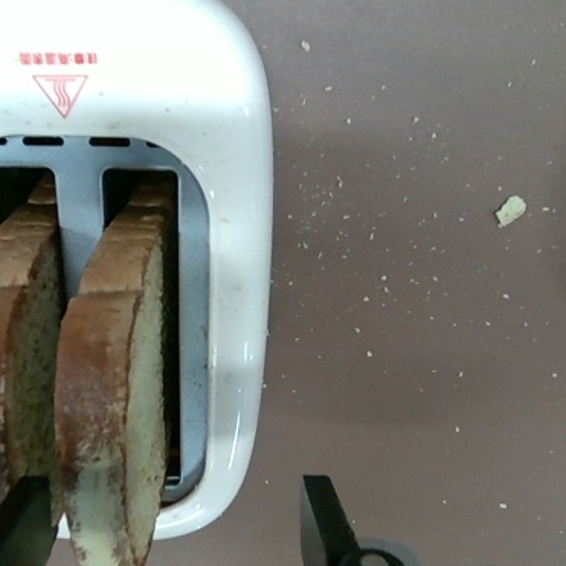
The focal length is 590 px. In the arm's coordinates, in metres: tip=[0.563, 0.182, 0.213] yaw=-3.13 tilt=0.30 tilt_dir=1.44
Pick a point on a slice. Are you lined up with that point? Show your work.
Slice: pixel (115, 406)
Spot straight below the gripper: (191, 381)
Offset right in the image ≈ -0.014 m
Offset up in the image ≈ 0.032 m, after correcting for the viewing angle (in raw pixels, the point is below the landing spot)
Image right, in the arm's axes = (cos(yaw), sin(yaw)) = (cos(-3.13), sin(-3.13)) = (-1.000, -0.012)
Image up, in the arm's axes = (-sin(yaw), cos(yaw)) = (0.012, -1.000)
Move = offset right × image right + offset up × image up = -0.014 × (-1.000, -0.012) + 0.032 × (0.012, -1.000) = (0.014, -0.032) m
New position = tip + move = (0.563, 0.182) + (0.014, -0.032) = (0.577, 0.150) m
Length of the move = √(0.014² + (-0.032)²) = 0.035 m
Lined up (within 0.02 m)? 0.035 ≥ 0.02, so no
